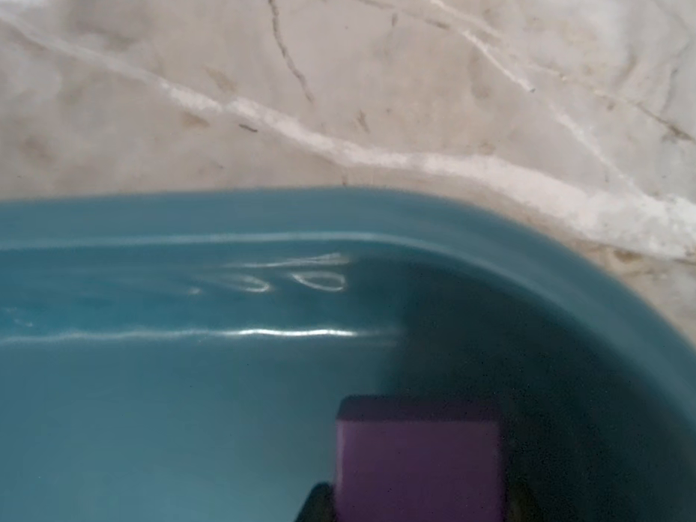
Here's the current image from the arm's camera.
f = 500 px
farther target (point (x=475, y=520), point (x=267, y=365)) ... point (x=267, y=365)
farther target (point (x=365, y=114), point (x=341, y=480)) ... point (x=365, y=114)
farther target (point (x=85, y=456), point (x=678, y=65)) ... point (x=85, y=456)
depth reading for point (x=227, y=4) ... 13.6cm
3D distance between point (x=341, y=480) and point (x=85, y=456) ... 7.7cm
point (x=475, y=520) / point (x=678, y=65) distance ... 10.2cm
